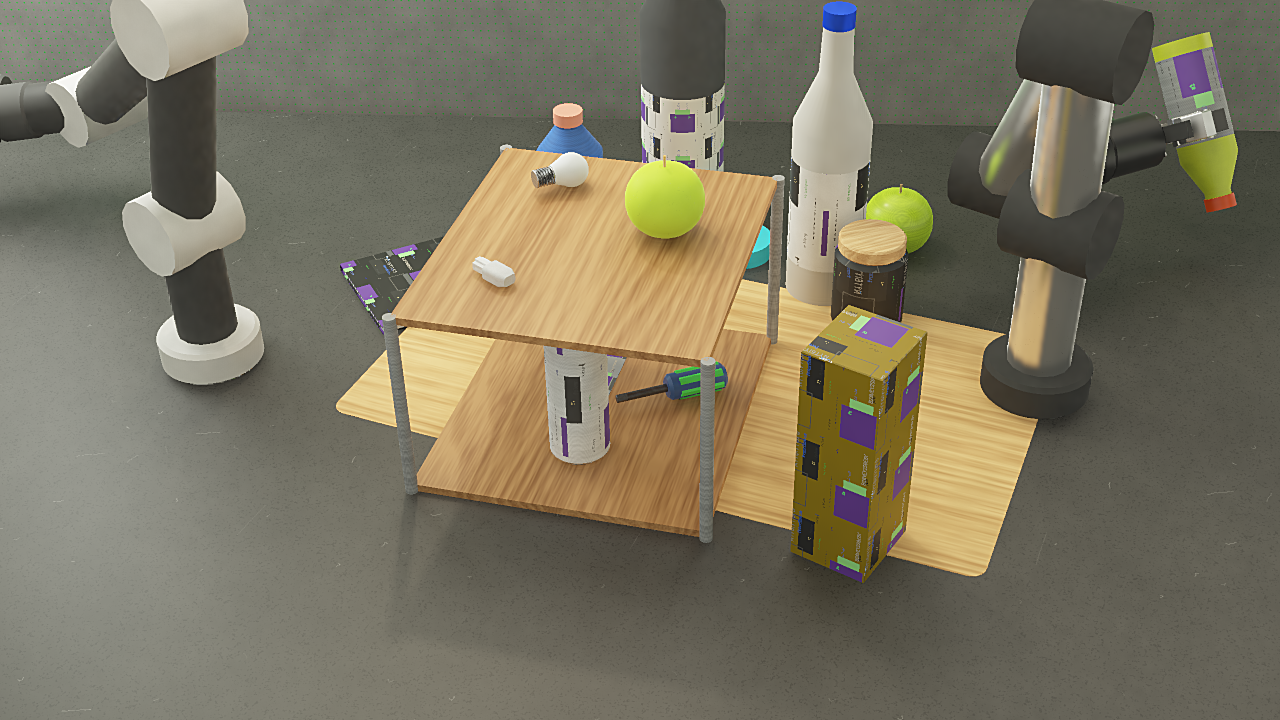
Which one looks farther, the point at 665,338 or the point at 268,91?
the point at 268,91

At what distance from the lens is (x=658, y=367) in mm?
1477

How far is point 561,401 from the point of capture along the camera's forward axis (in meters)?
1.321

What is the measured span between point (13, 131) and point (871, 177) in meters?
0.943

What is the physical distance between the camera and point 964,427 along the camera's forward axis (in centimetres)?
140.7

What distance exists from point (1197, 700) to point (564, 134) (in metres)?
0.814

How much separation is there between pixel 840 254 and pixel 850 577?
367mm

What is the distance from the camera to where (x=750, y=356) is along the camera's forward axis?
148.9 cm

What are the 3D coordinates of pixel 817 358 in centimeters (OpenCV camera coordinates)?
(13.1, -0.1, 115.5)

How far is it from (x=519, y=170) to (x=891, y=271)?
362 millimetres

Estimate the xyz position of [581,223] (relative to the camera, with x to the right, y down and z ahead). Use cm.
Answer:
(-5.1, -11.8, 135.6)

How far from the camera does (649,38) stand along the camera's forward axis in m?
1.582

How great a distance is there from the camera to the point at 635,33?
6.130 feet

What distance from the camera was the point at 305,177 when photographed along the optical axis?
1803 mm

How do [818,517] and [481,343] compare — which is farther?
[481,343]

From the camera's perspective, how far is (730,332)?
152.2cm

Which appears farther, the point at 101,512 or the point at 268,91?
the point at 268,91

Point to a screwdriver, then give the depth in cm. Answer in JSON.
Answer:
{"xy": [679, 384], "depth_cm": 142.0}

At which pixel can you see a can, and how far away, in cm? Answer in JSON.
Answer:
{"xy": [577, 404], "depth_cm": 131.9}
